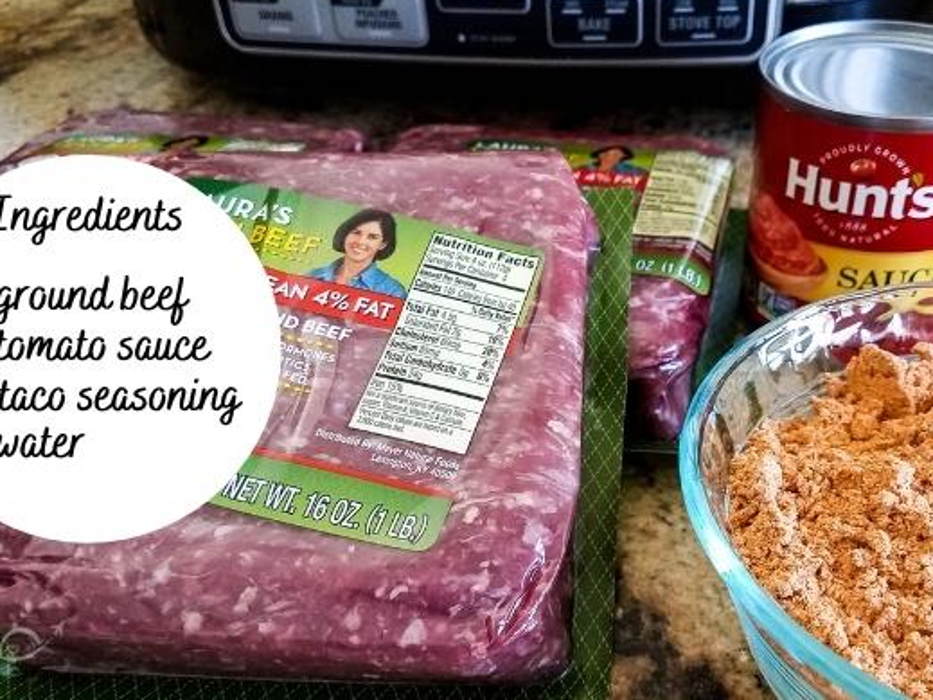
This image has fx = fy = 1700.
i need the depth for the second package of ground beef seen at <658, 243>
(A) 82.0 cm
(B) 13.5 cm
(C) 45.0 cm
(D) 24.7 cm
C
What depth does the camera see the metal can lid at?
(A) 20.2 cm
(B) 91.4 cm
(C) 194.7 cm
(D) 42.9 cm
D
